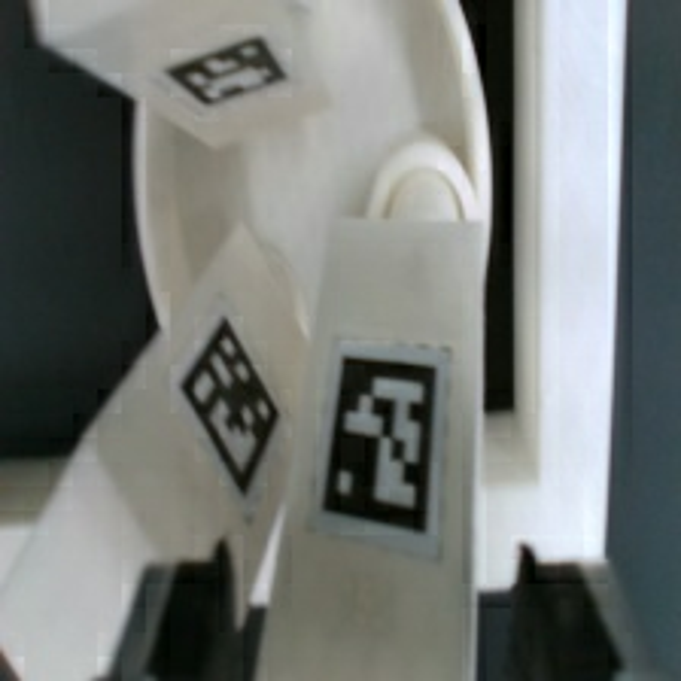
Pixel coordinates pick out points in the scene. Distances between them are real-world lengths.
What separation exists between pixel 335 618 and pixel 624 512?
13.7 centimetres

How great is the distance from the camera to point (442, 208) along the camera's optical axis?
0.145 m

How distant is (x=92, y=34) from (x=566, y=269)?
4.77 inches

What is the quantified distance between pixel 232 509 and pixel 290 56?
0.062 m

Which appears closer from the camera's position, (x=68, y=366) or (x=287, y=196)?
(x=287, y=196)

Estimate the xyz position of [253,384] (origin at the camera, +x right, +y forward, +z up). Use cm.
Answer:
(-2.5, 13.2, -0.8)

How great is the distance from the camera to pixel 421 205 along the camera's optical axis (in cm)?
14.7

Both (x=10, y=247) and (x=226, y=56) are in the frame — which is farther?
(x=10, y=247)

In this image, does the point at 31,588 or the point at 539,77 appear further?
the point at 539,77

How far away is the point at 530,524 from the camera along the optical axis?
0.152 meters

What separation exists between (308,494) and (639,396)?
0.437ft

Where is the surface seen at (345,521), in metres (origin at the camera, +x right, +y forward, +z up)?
(0.000, 0.100, -0.022)

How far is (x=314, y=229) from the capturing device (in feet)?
0.542

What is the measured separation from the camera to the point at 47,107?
172 mm

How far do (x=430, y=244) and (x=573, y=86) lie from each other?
0.160ft

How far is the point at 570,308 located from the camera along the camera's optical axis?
13.9 cm

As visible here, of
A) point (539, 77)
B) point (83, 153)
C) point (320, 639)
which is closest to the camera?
point (320, 639)

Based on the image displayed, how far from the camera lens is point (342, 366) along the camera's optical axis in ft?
0.365

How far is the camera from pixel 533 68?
0.133 meters

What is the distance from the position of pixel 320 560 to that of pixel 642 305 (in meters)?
0.132

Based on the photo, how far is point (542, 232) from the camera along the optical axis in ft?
0.449

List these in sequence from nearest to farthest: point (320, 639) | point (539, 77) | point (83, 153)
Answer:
point (320, 639), point (539, 77), point (83, 153)

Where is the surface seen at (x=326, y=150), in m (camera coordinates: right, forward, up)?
(-0.006, 0.160, 0.035)
